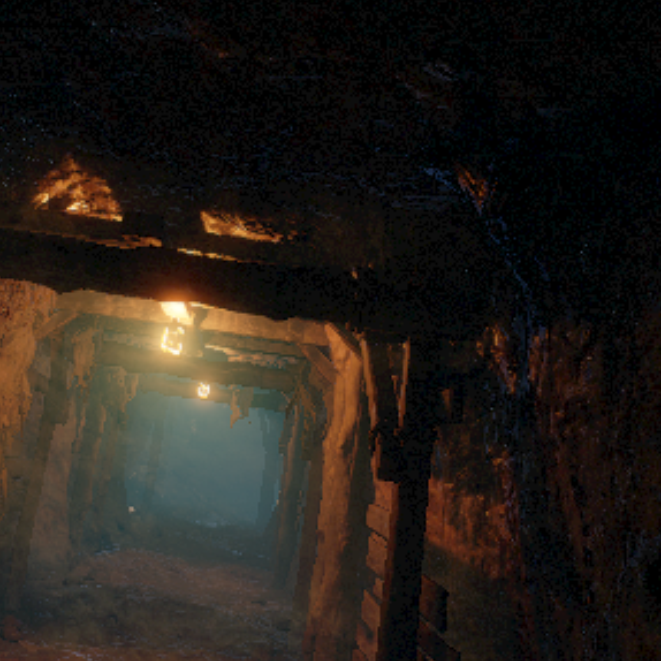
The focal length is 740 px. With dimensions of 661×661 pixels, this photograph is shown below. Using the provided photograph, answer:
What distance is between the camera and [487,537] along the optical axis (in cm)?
561

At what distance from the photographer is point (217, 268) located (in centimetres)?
497

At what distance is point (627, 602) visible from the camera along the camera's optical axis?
10.5 ft

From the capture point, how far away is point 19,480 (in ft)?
38.5

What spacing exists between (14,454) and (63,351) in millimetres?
1597

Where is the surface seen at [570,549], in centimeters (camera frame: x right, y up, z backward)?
(119, -110, -402)

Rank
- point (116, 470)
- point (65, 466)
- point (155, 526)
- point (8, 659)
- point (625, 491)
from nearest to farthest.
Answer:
1. point (625, 491)
2. point (8, 659)
3. point (65, 466)
4. point (116, 470)
5. point (155, 526)

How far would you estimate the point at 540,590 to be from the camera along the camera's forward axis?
176 inches

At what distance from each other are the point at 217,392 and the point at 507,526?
1312cm

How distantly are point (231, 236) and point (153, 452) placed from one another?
21.5 meters

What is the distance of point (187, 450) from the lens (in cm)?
3116

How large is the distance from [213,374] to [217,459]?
2012 centimetres

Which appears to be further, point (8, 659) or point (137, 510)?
point (137, 510)

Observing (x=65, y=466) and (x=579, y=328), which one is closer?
(x=579, y=328)

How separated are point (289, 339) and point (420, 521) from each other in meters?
4.50

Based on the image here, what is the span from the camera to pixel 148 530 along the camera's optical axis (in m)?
20.7

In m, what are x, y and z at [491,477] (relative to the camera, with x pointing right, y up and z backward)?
(1.12, -1.03, -5.53)

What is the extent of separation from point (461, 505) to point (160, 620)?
687 centimetres

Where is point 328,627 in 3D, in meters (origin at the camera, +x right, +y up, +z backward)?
(-0.06, -2.87, -7.50)

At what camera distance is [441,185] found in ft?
15.5

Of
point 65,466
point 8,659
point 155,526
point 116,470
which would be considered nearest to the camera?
point 8,659

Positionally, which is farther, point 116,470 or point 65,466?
point 116,470

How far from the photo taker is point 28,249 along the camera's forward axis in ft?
15.7
